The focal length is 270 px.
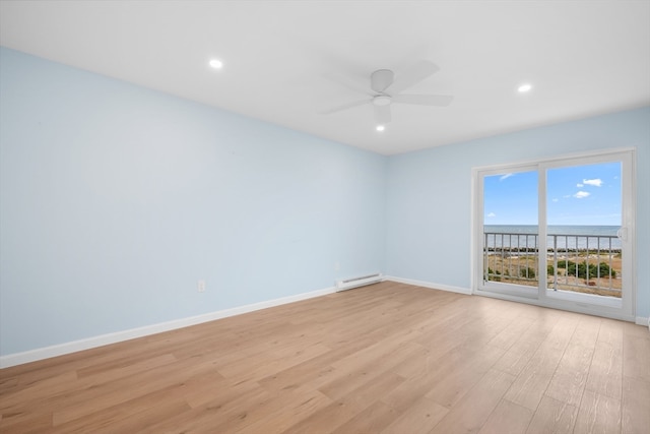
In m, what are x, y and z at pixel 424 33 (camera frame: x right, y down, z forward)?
(0.71, -1.31, 1.93)

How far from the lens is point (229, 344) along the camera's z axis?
2.53 metres

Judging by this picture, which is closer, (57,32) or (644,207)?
(57,32)

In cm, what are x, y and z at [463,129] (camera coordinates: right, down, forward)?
(202, -127, 395)

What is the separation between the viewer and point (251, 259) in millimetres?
3498

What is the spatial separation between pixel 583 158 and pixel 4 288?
6.14m

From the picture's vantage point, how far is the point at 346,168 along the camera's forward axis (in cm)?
480

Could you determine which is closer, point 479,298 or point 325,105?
point 325,105

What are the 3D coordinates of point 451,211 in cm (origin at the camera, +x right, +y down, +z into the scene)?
(217, -9, 464)

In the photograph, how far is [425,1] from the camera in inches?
65.1

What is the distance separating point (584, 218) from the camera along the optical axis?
144 inches

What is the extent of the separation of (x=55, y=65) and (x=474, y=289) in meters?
5.71

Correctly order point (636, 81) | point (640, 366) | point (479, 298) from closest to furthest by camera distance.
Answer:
point (640, 366) → point (636, 81) → point (479, 298)

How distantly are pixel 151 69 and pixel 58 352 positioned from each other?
8.41 feet

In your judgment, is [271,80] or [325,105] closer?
[271,80]

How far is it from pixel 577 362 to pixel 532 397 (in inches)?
34.2

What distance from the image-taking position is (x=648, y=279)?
3.07 metres

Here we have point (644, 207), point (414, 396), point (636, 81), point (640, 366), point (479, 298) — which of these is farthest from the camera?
point (479, 298)

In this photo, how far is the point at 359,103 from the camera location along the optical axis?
2.57 metres

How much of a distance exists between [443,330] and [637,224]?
262 cm

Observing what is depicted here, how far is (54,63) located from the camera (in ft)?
7.58

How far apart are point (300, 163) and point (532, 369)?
3453mm

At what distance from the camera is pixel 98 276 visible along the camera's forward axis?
246cm
